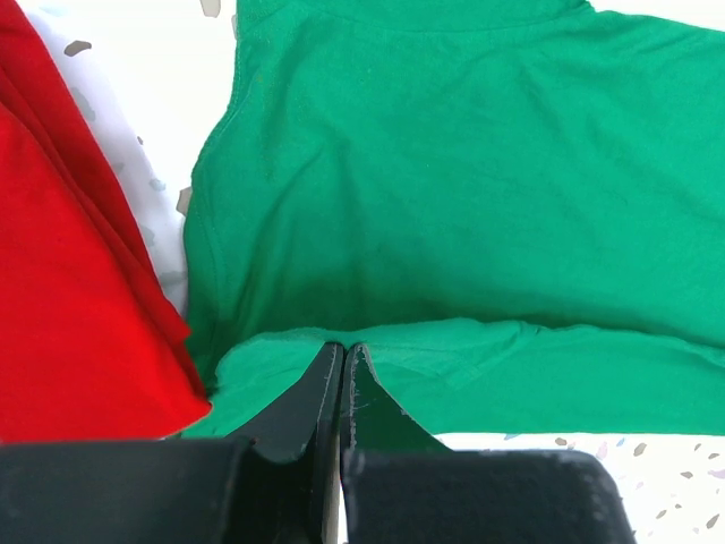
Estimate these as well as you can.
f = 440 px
Checking: how far is point column 477, row 312 from my camera right now?
=> 319 mm.
what's the real distance point column 237, row 289 to point column 306, row 195
=> 73 mm.
For this image, is point column 215, row 484 less than 70 mm away from the camera? Return a boolean.
=> True
